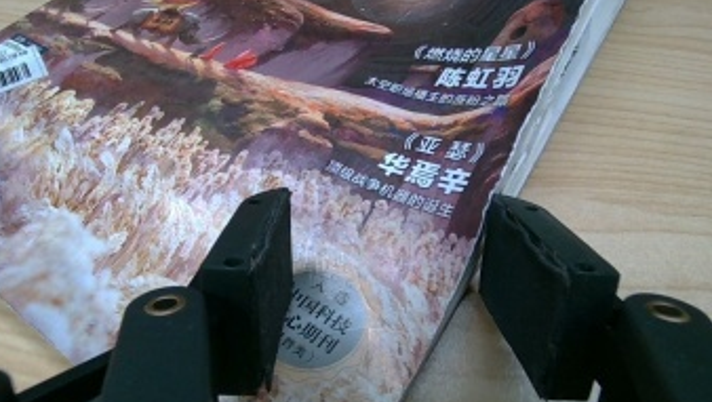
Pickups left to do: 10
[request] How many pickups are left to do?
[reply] 10 pickups.
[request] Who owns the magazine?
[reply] I can't tell from the photo.
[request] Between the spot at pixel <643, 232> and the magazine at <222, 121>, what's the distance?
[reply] about 11.9 centimeters
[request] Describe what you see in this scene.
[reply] A magazine with a colorful illustrated cover and Chinese text lies on a light wood surface. Two black gripper fingers reach in from the bottom of the view, near the magazine's edge.
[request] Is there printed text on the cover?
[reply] Yes, there is.
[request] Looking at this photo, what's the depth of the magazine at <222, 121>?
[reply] about 13.4 centimeters
